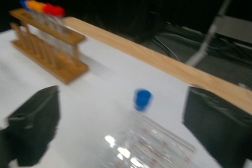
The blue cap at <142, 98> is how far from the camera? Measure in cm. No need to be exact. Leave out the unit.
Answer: 15
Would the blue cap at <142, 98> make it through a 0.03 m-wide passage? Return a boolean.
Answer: true
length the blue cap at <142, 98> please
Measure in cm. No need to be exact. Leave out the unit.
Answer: 2
